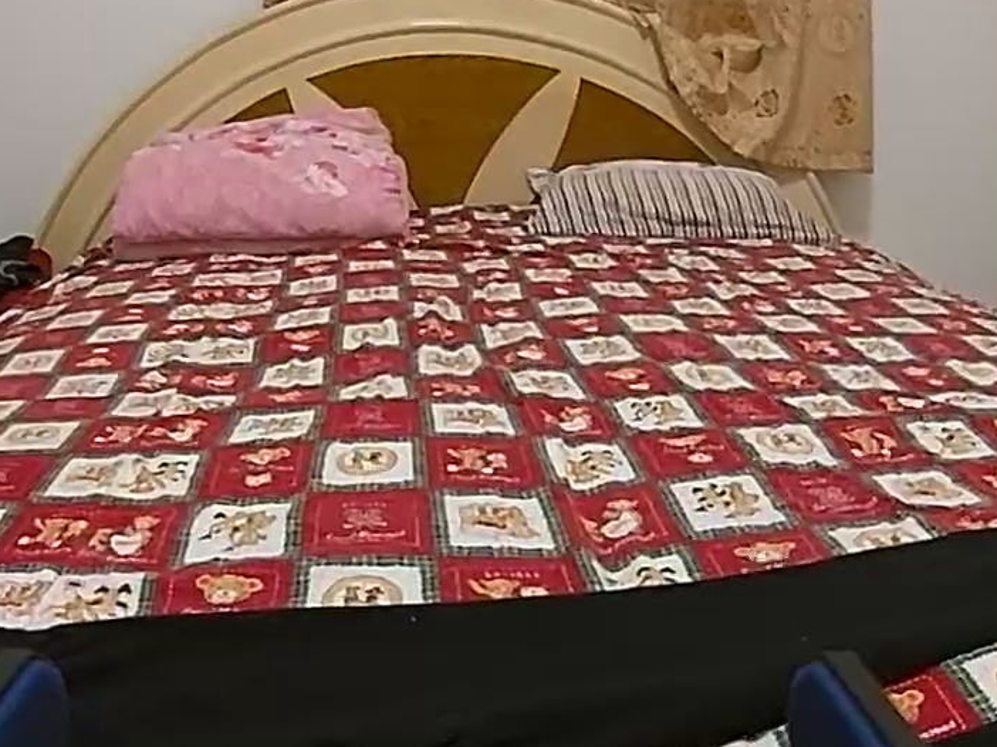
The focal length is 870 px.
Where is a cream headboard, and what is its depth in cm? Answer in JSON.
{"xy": [490, 81], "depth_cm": 184.2}
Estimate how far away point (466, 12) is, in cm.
178.9
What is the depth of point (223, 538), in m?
0.601
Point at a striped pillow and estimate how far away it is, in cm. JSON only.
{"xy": [592, 196], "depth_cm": 165.4}
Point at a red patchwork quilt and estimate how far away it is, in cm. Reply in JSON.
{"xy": [475, 408], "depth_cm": 81.5}
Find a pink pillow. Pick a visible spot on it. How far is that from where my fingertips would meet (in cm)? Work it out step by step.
Where the fingertips would meet: at (420, 633), depth ≈ 13.1 cm
Pink pillow: at (317, 178), depth ≈ 156.6 cm
Forward = object depth - fingertip depth = 156.6 - 13.1 = 143.5 cm
Right of the fingertips ≈ -19.3 cm
Down from the fingertips ≈ -45.9 cm
Straight-line distance = sqrt(forward^2 + right^2 + down^2) = sqrt(143.5^2 + (-19.3)^2 + (-45.9)^2) = 151.9 cm
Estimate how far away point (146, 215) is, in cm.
153.7
